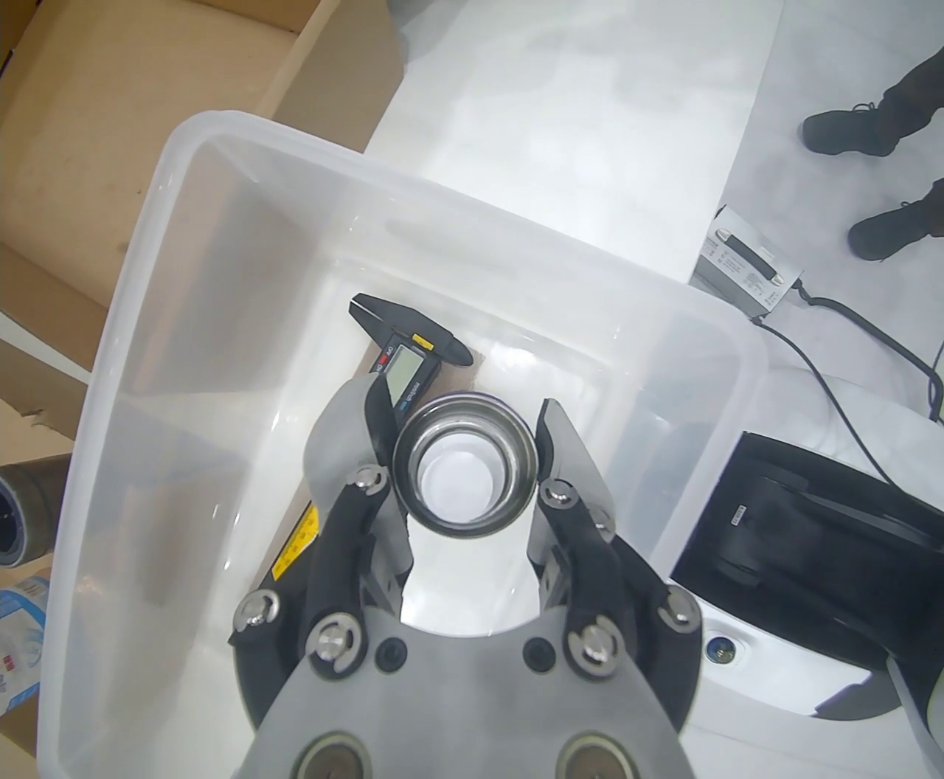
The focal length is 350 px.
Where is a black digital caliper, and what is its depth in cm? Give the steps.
Position in the image: (414, 344)
Edge pixels: (355, 295), (430, 383)
Apparent size = sqrt((430 - 355)**2 + (383 - 295)**2) = 116 px
True size ~ 6.5 cm
Depth = focal length * true size / apparent size = 350 * 6.5 / 116 = 19.6 cm
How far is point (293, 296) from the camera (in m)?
0.18
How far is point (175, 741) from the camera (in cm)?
23.1
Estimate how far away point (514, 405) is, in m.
0.20
